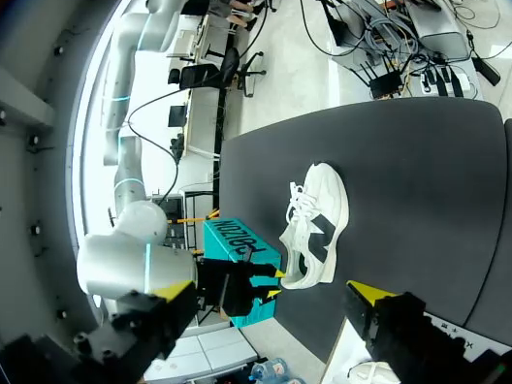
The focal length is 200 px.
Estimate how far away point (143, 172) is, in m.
2.726
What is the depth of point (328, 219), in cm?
41.2
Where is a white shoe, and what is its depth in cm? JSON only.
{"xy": [316, 229], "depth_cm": 41.2}
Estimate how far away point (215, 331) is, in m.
3.156
